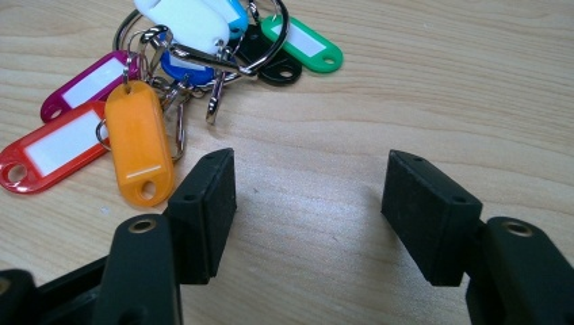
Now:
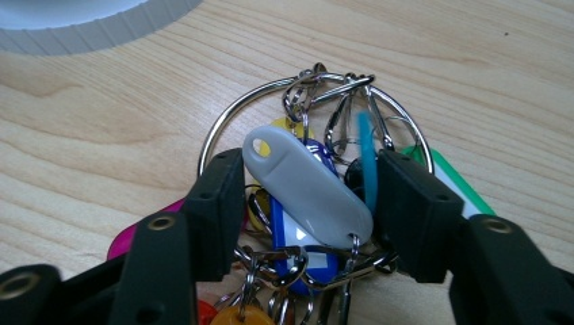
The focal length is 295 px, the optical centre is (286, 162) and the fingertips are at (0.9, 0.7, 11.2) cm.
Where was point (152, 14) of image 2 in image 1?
out of view
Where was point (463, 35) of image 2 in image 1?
out of view
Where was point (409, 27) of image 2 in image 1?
out of view
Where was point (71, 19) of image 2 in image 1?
out of view
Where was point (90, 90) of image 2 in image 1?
[29, 7]
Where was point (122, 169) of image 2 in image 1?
[53, 50]
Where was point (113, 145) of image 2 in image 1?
[46, 37]
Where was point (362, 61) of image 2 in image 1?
out of view
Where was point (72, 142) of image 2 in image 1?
[12, 38]
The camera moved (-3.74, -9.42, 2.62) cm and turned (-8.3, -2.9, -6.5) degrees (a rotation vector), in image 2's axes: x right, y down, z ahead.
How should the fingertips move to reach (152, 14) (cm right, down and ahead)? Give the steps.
In image 1: out of view, so can't triangulate
Depth ≈ 13.7 cm
Right of the camera = (x - centre x) · depth / focal length = (152 - 286) · 13.7 / 295 = -6.2 cm
Down from the camera = (y - centre y) · depth / focal length = (14 - 162) · 13.7 / 295 = -6.9 cm
Offset = (right, down, depth) - fingertips = (-6.2, -6.9, 13.7) - (0.9, 0.7, 11.2) = (-7.1, -7.6, 2.5) cm
Between the fingers? no
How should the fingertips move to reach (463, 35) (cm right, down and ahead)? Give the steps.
In image 1: out of view, so can't triangulate
Depth ≈ 14.4 cm
Right of the camera = (x - centre x) · depth / focal length = (463 - 286) · 14.4 / 295 = 8.6 cm
Down from the camera = (y - centre y) · depth / focal length = (35 - 162) · 14.4 / 295 = -6.2 cm
Offset = (right, down, depth) - fingertips = (8.6, -6.2, 14.4) - (0.9, 0.7, 11.2) = (7.7, -6.9, 3.2) cm
Between the fingers? no
